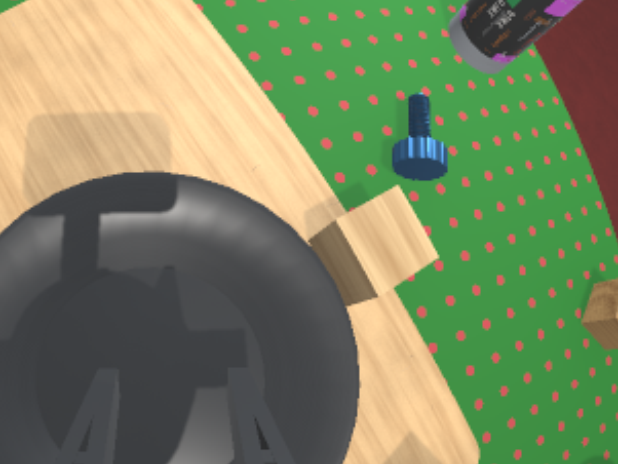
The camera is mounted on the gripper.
Out of pixel column 526, row 126 and pixel column 200, row 366, closest to the camera is pixel column 200, row 366.
The block at column 374, row 247 appears at a camera distance of 0.216 m.
The depth of the plate at column 171, row 339 is 0.210 m.
Depth comparison of pixel column 116, row 191 and pixel column 442, row 426: the farther is pixel column 442, row 426.
The distance from the camera to pixel column 136, row 216 is 0.209 m.
Going straight from the plate at column 171, row 339 to the block at column 374, row 247 covers 0.094 m.
